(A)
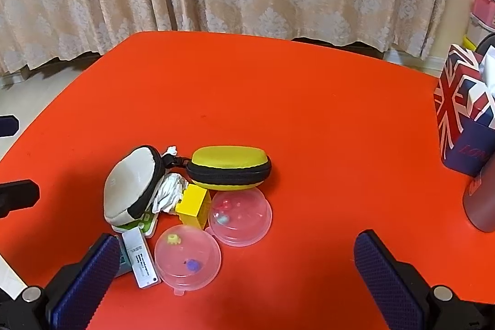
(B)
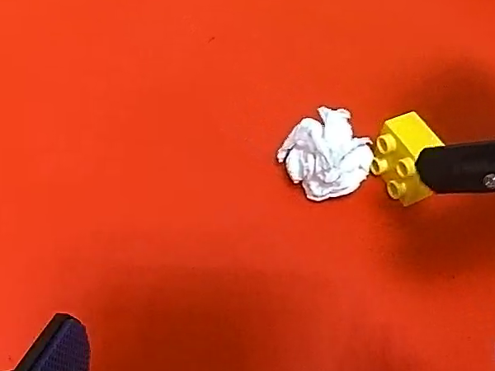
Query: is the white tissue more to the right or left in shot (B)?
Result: Right
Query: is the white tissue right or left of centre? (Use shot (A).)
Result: Left
